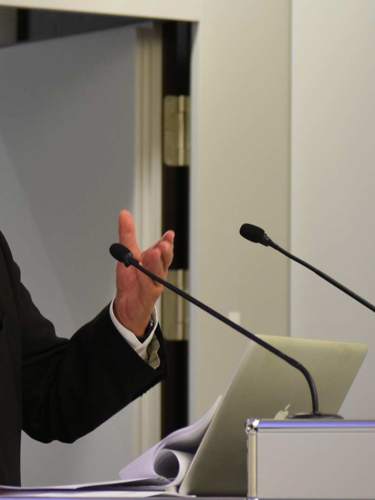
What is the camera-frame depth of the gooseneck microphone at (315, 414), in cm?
398.6
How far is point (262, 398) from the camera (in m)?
4.070
